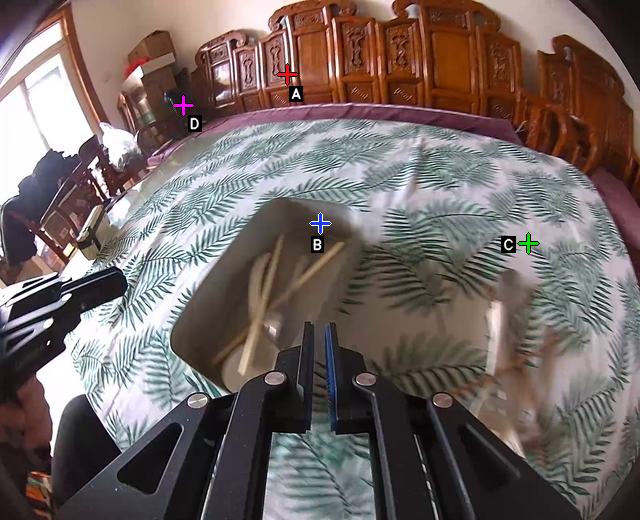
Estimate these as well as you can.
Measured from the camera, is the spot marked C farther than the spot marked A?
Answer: no
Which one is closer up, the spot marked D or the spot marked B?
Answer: spot marked B
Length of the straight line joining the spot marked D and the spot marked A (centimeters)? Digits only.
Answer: 84.1
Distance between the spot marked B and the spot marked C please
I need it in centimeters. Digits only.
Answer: 28.4
